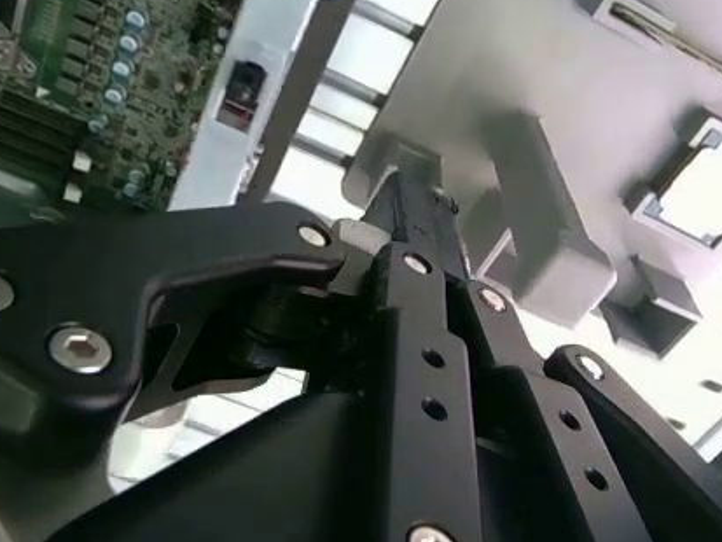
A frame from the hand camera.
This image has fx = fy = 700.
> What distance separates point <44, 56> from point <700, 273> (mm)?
Approximately 379 mm.
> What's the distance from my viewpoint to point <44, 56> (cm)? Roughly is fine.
It's roughly 34 cm from the lens.
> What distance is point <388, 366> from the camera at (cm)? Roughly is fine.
It's about 9 cm away.
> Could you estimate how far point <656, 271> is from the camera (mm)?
It's 399 mm away.
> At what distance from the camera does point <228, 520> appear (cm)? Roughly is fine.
I'd estimate 7 cm.
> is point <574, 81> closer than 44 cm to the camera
Yes
